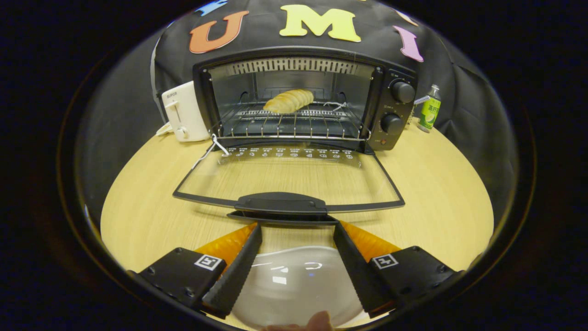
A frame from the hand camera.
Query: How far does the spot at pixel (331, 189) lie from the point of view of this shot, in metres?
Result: 0.182 metres
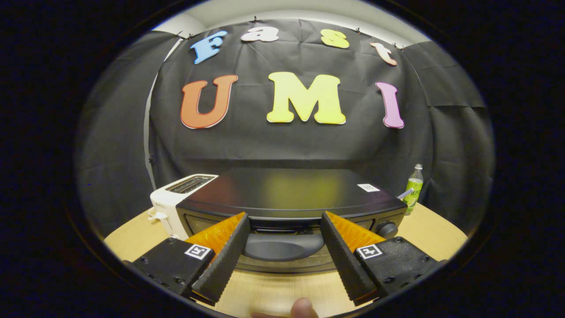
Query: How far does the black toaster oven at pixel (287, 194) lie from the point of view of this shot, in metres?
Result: 0.203 metres
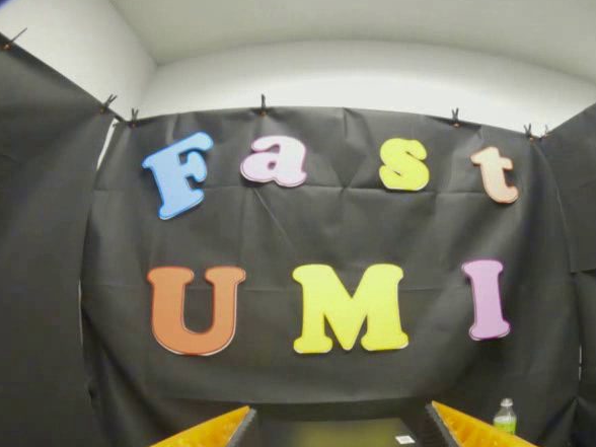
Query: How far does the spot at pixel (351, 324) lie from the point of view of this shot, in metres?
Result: 0.891 metres
